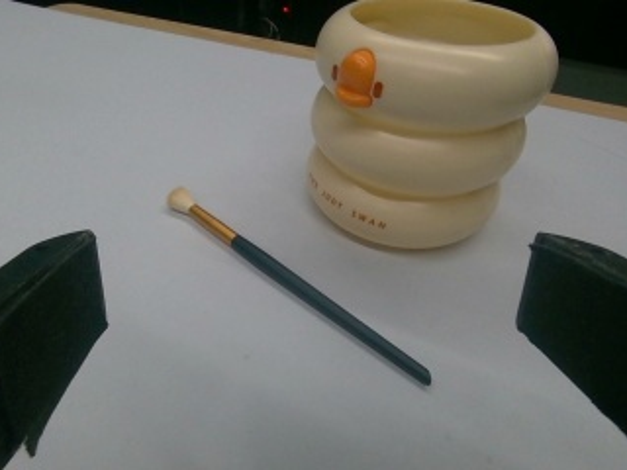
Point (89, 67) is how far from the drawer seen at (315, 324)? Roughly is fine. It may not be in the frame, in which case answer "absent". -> absent
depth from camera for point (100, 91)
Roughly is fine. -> 343 millimeters
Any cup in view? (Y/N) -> Y
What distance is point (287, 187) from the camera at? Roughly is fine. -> 258 millimeters
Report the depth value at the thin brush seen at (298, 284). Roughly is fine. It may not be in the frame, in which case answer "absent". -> 193 millimeters
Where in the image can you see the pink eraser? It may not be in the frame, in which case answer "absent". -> absent
